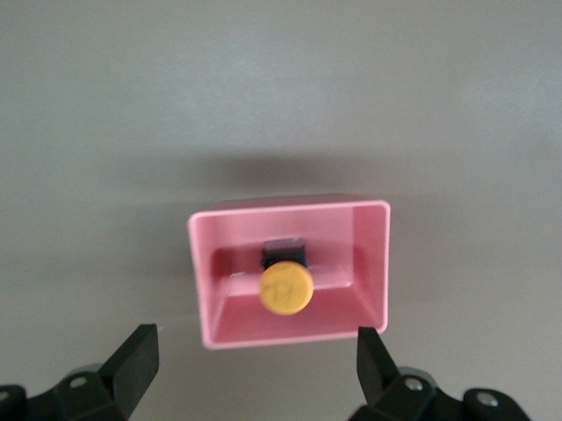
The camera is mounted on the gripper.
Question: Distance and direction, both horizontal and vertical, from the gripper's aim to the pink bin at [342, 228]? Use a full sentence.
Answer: In the plane at right angles to the fingers, the tool must move to align with the pink bin by 68 millimeters to the right and 26 millimeters up.

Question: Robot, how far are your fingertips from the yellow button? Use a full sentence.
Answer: The distance from the fingertips to the yellow button is 77 millimeters.

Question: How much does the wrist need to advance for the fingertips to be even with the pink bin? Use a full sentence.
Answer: The forward offset of the pink bin from the gripper's fingertips along the approach axis is 159 millimeters.

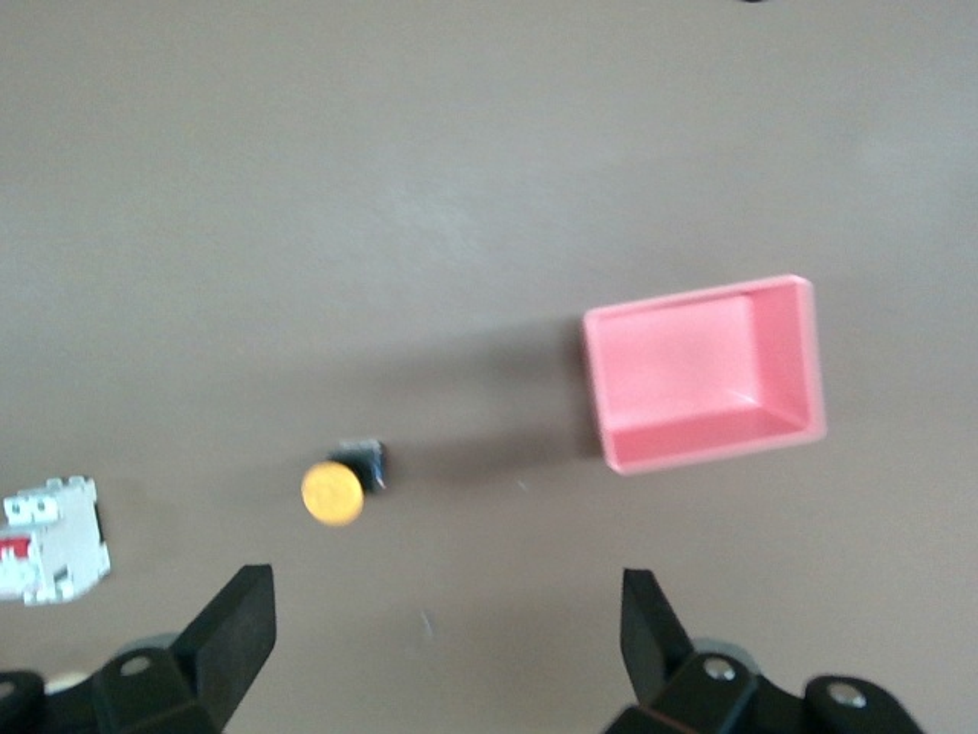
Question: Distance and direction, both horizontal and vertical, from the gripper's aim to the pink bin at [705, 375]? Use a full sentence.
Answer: In the plane at right angles to the fingers, the tool must move to align with the pink bin by 177 millimeters to the right and 21 millimeters up.

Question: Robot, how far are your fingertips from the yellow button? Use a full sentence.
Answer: The distance from the fingertips to the yellow button is 231 millimeters.

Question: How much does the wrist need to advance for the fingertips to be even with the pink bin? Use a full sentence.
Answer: The forward offset of the pink bin from the gripper's fingertips along the approach axis is 295 millimeters.

